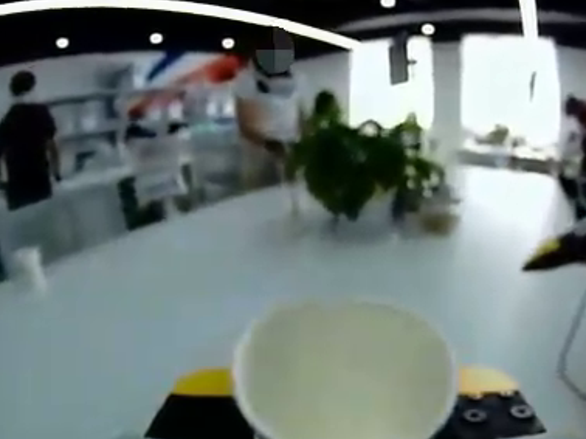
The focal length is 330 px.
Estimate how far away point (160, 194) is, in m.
2.614
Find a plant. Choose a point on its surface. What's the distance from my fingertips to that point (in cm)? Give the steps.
Where the fingertips would meet: pixel (325, 353), depth ≈ 12.4 cm
Plant: pixel (348, 163), depth ≈ 71.2 cm
Forward = object depth - fingertip depth = 71.2 - 12.4 = 58.8 cm
Right of the fingertips ≈ 3.7 cm
Down from the fingertips ≈ -18.6 cm
Distance = √(forward² + right² + down²) = √(58.8² + 3.7² + (-18.6)²) = 61.8 cm
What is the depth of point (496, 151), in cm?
295.2
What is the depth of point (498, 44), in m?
4.079
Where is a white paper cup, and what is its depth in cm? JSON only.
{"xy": [343, 383], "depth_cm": 10.0}
